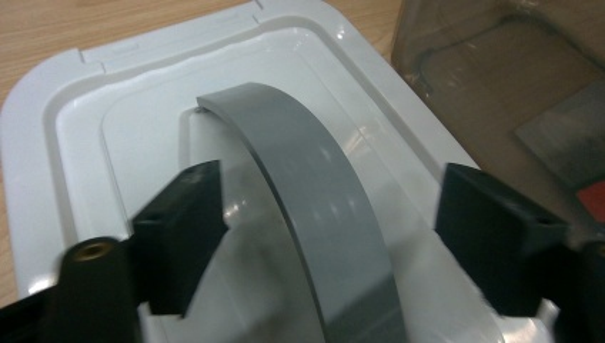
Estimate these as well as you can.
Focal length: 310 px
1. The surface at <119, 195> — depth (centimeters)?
12.9 cm.
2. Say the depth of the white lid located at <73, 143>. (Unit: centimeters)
13.8 cm.
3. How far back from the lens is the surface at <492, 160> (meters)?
0.144 m.
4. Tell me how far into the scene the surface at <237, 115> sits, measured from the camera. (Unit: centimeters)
9.4 cm.
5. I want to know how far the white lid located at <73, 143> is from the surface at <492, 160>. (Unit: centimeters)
19.3 cm.
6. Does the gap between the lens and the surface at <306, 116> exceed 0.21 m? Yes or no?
No.
